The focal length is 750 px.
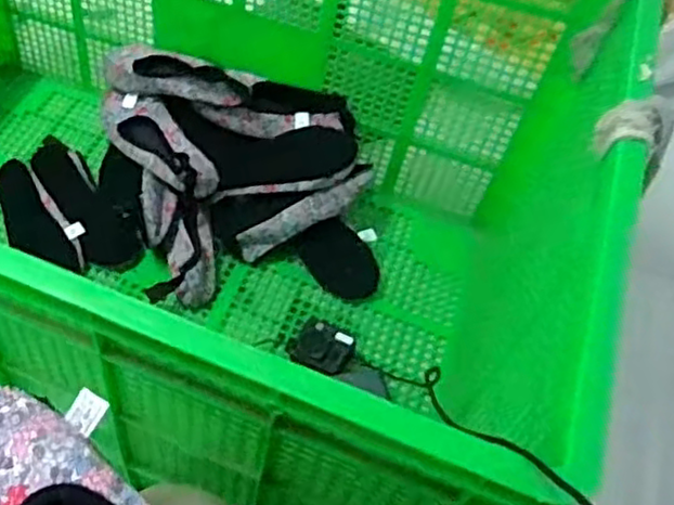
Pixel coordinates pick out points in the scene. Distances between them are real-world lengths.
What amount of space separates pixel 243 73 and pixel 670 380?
2.621 feet

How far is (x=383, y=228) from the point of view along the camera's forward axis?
4.252 ft

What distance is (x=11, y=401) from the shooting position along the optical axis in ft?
1.474

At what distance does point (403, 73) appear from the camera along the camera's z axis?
1.147m

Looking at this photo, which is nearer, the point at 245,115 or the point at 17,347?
the point at 17,347

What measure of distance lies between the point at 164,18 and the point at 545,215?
68.2 cm

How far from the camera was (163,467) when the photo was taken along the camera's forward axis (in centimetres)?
82.8

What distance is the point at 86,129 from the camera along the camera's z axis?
131.9 cm

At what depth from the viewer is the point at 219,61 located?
1215mm

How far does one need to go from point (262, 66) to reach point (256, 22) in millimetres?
80

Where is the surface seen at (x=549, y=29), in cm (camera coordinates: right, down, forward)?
(27.3, -29.9, 102.9)

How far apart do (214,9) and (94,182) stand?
0.357 m

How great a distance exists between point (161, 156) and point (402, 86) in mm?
387

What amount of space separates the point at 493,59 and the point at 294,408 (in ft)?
2.301

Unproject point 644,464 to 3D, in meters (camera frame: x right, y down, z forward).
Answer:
(0.402, 0.280, 1.113)

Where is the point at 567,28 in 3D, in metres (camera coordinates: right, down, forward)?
(0.291, -0.296, 1.019)

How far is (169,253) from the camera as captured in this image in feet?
3.813

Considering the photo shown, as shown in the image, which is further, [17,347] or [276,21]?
[276,21]

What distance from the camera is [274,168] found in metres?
1.228

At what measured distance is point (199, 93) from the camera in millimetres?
1150
